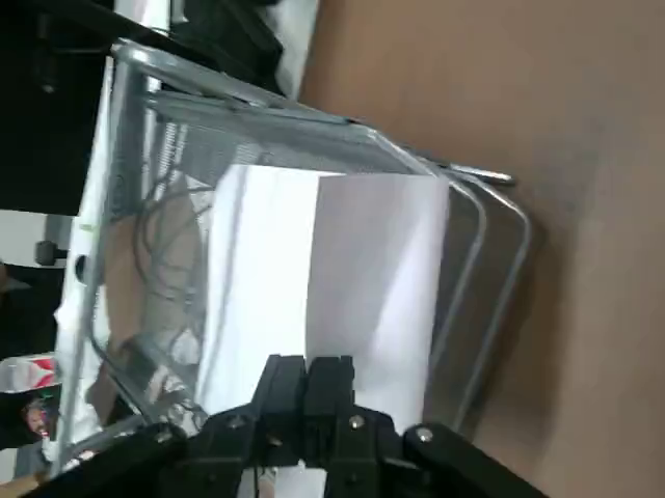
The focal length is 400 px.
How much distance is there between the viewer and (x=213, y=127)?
337 mm

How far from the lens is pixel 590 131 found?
308mm

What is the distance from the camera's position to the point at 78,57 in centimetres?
56.1

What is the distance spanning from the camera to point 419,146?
15.73 inches

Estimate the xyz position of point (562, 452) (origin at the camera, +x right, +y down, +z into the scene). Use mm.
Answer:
(179, 158, 314)

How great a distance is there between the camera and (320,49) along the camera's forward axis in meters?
0.487

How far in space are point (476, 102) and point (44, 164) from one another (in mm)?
582

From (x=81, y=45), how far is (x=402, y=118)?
46.6 cm

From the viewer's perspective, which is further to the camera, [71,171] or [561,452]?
[71,171]

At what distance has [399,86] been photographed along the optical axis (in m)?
0.416

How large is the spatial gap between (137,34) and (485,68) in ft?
1.462

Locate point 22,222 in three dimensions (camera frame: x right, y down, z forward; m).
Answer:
(-2.021, -0.198, 2.567)

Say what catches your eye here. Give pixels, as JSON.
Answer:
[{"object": "sheet", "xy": [312, 280]}, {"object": "mesh rack", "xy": [312, 130]}]

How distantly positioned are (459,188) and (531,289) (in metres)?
0.136

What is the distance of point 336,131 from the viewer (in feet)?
0.743

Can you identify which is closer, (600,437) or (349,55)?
(600,437)

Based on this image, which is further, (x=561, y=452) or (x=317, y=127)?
(x=561, y=452)

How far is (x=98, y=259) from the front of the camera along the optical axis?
0.803 ft
